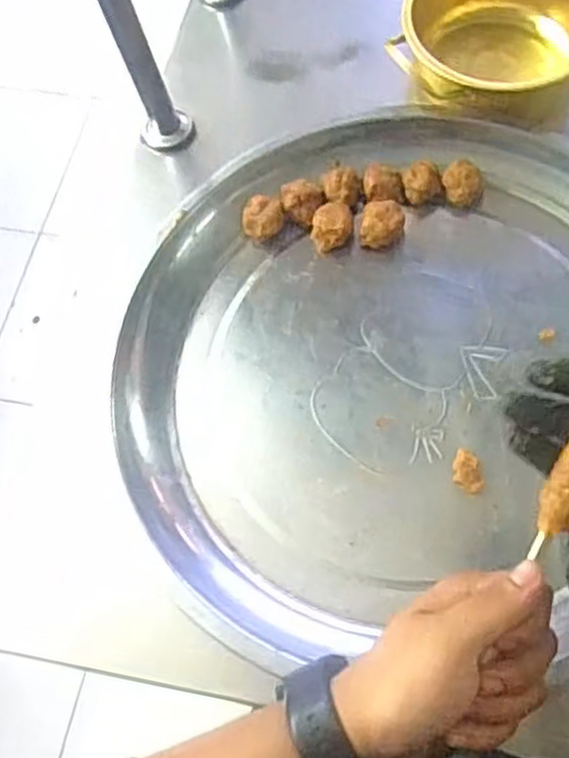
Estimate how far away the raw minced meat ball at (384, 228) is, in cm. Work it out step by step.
Opposite edges: (382, 200), (381, 250)
Physical span ≈ 4.3 cm
Apparent span = √((382 − 381)² + (250 − 200)²) = 50 px
Focal length ≈ 760 px
Depth = focal length × physical span / apparent span = 760 × 4.3 / 50 = 65.4 cm
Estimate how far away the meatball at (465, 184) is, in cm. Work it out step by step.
Opposite edges: (463, 159), (463, 210)
Physical span ≈ 4.4 cm
Apparent span = 210 − 159 = 51 px
Depth = focal length × physical span / apparent span = 760 × 4.4 / 51 = 65.6 cm
